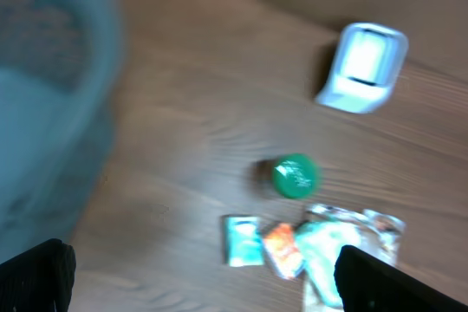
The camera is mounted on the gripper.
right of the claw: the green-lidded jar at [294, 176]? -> Yes
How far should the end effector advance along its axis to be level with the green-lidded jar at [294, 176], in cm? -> ~27.4 centimeters
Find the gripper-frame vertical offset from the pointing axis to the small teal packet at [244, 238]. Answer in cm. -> 22.9 centimeters down
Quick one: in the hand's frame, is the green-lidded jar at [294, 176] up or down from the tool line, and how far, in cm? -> 12.8 centimeters down
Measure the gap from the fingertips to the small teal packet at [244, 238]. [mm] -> ~352 millimeters
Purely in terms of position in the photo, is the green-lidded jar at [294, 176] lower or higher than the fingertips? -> Higher
